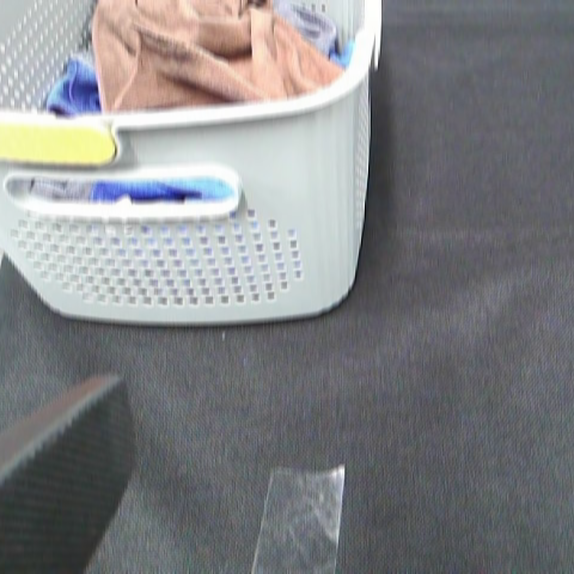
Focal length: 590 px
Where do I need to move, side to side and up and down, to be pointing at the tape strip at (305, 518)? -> left 3.2 cm / down 18.7 cm
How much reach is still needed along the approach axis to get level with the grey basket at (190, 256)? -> 23.4 cm
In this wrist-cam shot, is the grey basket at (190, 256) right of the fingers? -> no
